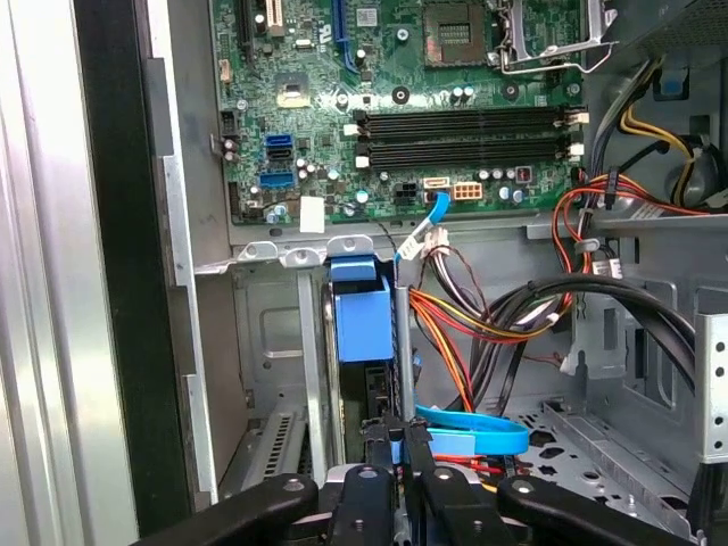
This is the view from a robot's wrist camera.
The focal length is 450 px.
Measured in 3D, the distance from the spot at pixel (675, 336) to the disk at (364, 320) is 0.158 meters.
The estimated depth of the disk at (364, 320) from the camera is 0.171 meters.
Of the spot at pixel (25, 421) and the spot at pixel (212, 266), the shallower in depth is the spot at pixel (212, 266).
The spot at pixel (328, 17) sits 0.293 meters from the camera.
